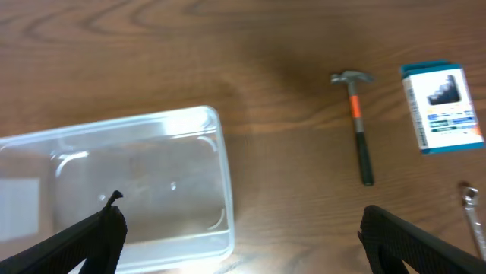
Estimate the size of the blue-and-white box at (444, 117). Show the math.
Real size ≈ 14.9 cm
Endpoints: (430, 61), (453, 150)
Size in the image = √((453 - 430)² + (150 - 61)²) = 92 px
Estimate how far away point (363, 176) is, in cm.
37.4
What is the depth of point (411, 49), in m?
0.410
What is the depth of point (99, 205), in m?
0.398
